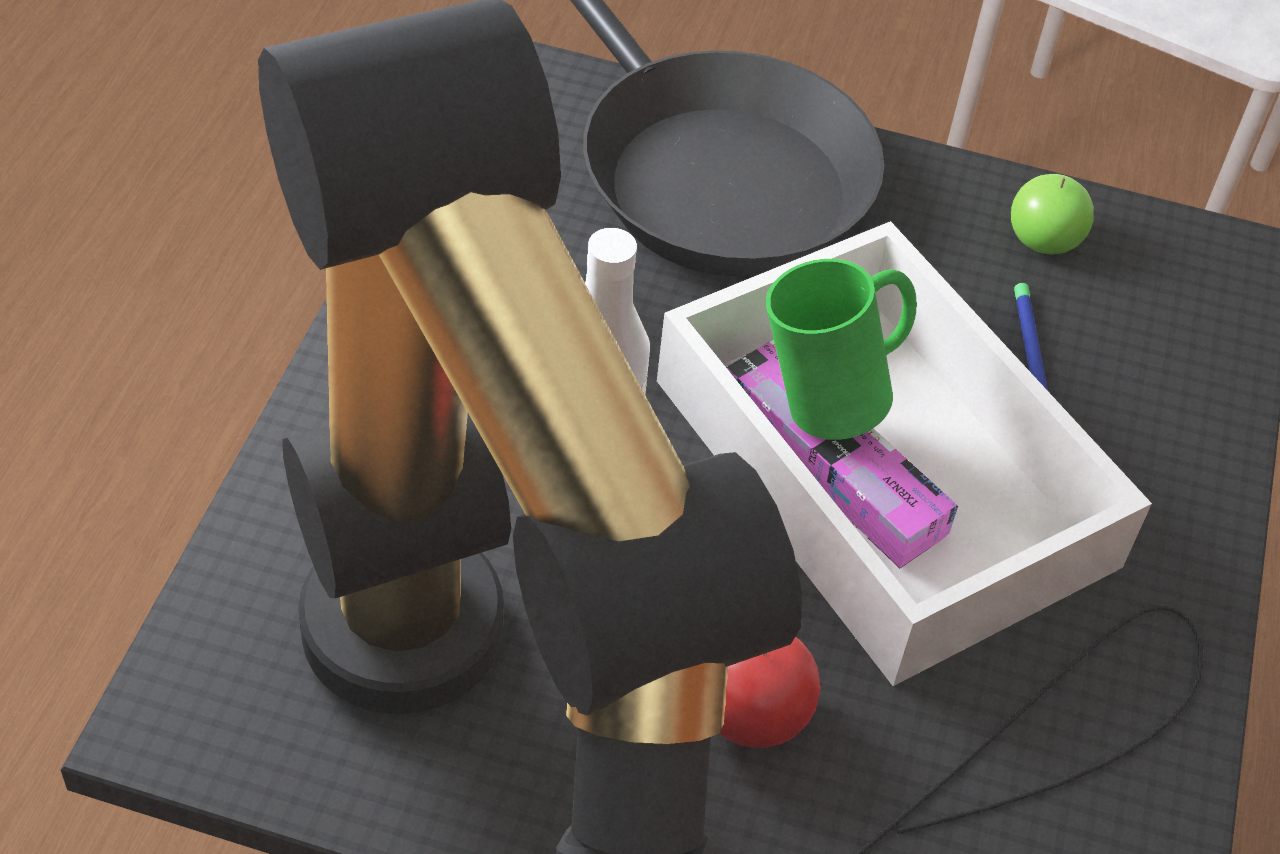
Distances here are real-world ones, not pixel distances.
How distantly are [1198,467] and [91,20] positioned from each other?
2203 mm

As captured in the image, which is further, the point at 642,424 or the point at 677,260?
the point at 677,260

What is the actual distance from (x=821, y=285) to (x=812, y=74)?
326mm

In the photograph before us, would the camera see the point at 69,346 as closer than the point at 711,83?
No

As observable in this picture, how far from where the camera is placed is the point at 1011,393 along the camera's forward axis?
137.0 centimetres

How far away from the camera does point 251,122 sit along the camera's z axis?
294.6cm

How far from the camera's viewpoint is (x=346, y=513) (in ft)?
3.611

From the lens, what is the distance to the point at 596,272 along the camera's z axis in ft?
3.919

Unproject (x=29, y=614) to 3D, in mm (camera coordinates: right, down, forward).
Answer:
(-750, 230, 2366)

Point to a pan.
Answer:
[727,154]

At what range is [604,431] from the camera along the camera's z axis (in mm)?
885

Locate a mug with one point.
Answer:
(839, 358)

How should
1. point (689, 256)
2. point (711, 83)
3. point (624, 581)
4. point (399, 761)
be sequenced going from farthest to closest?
point (711, 83), point (689, 256), point (399, 761), point (624, 581)

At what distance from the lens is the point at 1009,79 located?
3130mm

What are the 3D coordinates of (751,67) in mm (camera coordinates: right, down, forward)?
(93, -300, 1606)

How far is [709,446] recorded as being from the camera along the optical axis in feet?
4.561

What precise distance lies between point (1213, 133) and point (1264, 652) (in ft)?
3.246

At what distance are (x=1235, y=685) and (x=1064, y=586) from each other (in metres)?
0.130

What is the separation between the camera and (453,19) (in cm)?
85.5
